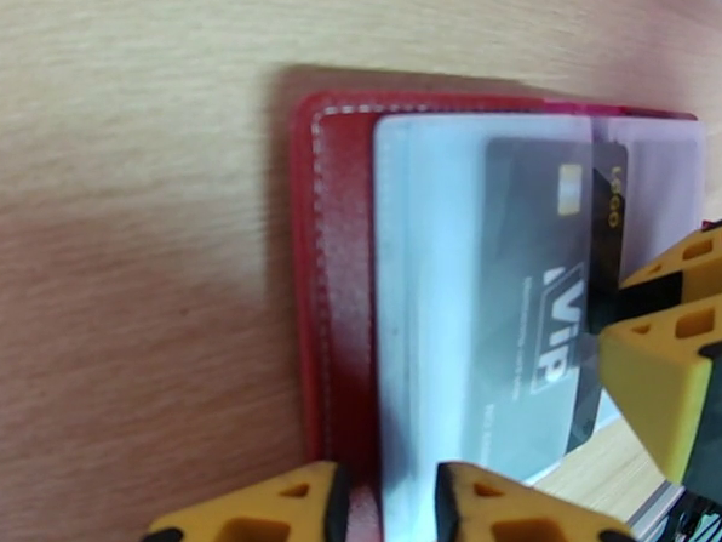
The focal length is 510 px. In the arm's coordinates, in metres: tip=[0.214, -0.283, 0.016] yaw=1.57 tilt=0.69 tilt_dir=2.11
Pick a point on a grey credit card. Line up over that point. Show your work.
Grey credit card: pixel (536, 210)
Spot straight below the gripper: (382, 473)
Error right in the image ≈ 0.035 m
Error up in the image ≈ 0.050 m
Image right, in the arm's axes = (cos(yaw), sin(yaw)) = (cos(1.57), sin(1.57)) = (0.001, 1.000)
Image up, in the arm's axes = (-sin(yaw), cos(yaw)) = (-1.000, 0.001)
Move = error right * image right + error up * image up = 0.035 * (0.001, 1.000) + 0.050 * (-1.000, 0.001) = (-0.050, 0.035) m
New position = tip + move = (0.214, -0.283) + (-0.050, 0.035) = (0.164, -0.248) m
Distance to move = sqrt((-0.050)^2 + 0.035^2) = 0.061 m
Lined up already (within 0.02 m)? 0.061 >= 0.02, so no
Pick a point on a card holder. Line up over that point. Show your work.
Card holder: pixel (331, 129)
Spot straight below the gripper: (382, 473)
Error right in the image ≈ -0.010 m
Error up in the image ≈ 0.065 m
Image right, in the arm's axes = (cos(yaw), sin(yaw)) = (cos(1.57), sin(1.57)) = (0.001, 1.000)
Image up, in the arm's axes = (-sin(yaw), cos(yaw)) = (-1.000, 0.001)
Move = error right * image right + error up * image up = -0.010 * (0.001, 1.000) + 0.065 * (-1.000, 0.001) = (-0.065, -0.010) m
New position = tip + move = (0.214, -0.283) + (-0.065, -0.010) = (0.149, -0.293) m
Distance to move = sqrt((-0.065)^2 + (-0.010)^2) = 0.066 m
Lined up already (within 0.02 m)? 0.066 >= 0.02, so no
